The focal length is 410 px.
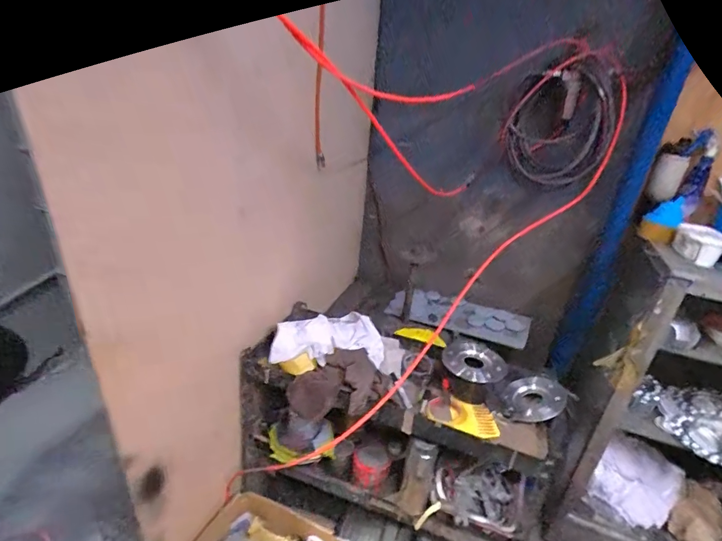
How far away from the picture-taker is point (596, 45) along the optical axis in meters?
1.092

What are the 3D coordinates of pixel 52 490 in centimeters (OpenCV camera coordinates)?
(-102.0, 72.9, 134.0)

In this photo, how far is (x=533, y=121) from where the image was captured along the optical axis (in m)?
1.300

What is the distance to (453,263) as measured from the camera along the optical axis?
1698mm

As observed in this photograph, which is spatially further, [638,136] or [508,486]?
[638,136]

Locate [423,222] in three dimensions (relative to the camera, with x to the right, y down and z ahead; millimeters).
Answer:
(255, -197, 1655)

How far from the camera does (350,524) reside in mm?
1320

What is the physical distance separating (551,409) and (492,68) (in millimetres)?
894

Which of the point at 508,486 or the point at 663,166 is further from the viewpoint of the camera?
the point at 663,166

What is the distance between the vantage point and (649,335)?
1.036m

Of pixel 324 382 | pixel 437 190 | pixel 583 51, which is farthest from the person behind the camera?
pixel 437 190

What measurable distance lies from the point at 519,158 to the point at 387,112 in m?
0.626

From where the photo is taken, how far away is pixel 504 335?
4.861 feet

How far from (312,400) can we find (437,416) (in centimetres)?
31.3

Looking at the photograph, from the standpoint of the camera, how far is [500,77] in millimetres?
1130

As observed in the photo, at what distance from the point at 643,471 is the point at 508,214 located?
984 millimetres

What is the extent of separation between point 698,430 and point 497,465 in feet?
2.055

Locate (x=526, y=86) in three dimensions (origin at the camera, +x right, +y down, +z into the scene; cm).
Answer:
(48.1, -53.4, 117.6)

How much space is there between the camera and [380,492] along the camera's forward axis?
43.15 inches

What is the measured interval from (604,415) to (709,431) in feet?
1.065

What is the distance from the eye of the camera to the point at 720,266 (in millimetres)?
1004

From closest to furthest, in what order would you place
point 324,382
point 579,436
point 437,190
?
point 324,382 < point 579,436 < point 437,190
